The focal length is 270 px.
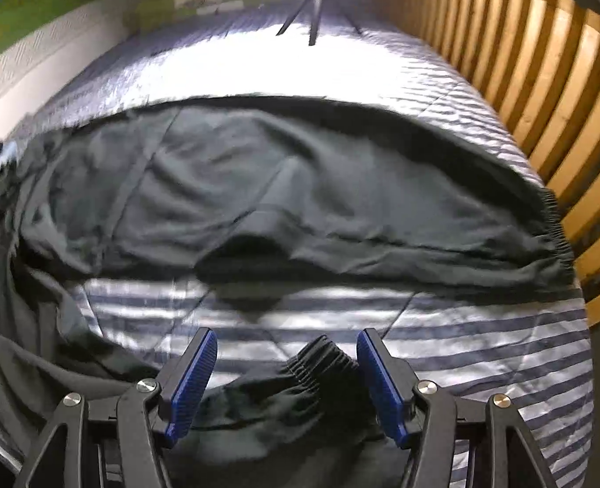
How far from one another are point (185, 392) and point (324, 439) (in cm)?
9.6

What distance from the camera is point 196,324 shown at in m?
0.162

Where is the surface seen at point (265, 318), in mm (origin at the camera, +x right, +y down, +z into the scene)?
(-21, 46, 163)

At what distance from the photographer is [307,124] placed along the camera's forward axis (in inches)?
10.15

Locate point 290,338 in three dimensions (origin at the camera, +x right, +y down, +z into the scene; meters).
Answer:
(-0.005, 0.057, 0.156)

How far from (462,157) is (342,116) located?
0.409 feet

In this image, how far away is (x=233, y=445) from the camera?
0.121m

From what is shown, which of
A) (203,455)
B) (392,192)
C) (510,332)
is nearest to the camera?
(203,455)

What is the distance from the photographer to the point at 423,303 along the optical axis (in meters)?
0.162

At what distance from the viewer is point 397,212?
0.197 meters

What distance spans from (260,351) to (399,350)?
3.35 inches

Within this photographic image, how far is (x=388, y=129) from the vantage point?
0.235 metres

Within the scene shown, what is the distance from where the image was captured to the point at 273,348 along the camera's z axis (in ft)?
0.502

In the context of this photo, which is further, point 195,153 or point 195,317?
point 195,153

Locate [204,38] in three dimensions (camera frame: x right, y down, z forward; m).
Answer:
(-0.236, -0.539, 0.520)

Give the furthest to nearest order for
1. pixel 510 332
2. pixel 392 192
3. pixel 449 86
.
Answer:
pixel 449 86
pixel 392 192
pixel 510 332

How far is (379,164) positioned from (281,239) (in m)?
0.115

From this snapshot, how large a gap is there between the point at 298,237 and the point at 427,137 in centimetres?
16.0

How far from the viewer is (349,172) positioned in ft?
0.719

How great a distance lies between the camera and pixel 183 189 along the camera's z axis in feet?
0.724

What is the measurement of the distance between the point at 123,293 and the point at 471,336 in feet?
0.841

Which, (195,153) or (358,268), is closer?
(358,268)

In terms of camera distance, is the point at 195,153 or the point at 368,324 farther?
the point at 195,153
